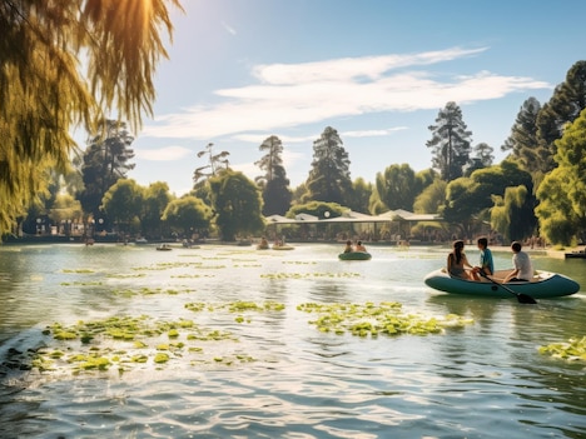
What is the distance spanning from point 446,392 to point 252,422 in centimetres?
276

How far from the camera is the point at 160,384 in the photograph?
30.7 feet

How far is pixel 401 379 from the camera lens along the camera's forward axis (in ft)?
31.8

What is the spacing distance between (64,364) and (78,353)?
1.01 meters

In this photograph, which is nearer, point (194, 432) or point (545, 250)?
point (194, 432)

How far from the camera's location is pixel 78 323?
605 inches

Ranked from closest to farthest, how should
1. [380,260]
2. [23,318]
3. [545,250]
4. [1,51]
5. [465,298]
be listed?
[1,51] → [23,318] → [465,298] → [380,260] → [545,250]

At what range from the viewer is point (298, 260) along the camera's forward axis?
159 feet

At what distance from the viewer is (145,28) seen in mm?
8814

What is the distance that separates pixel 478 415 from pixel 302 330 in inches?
276

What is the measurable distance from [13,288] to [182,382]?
60.8 feet

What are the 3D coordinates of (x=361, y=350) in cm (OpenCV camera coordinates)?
(118, 228, 1195)

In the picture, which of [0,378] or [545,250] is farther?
[545,250]

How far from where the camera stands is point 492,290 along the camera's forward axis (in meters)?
20.1

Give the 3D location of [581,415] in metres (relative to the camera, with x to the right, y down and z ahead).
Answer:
(3.26, 2.22, 7.74)

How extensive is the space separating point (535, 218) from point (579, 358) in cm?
6120

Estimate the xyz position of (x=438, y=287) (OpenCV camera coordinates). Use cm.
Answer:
(452, 210, 2130)

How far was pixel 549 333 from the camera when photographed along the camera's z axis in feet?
46.3

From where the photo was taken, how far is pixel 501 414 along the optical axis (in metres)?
7.85

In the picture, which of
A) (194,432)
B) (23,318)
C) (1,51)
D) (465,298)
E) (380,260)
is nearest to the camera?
(194,432)

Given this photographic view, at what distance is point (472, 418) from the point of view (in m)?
7.70

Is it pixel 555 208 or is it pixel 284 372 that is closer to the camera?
pixel 284 372

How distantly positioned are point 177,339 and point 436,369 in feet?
17.2
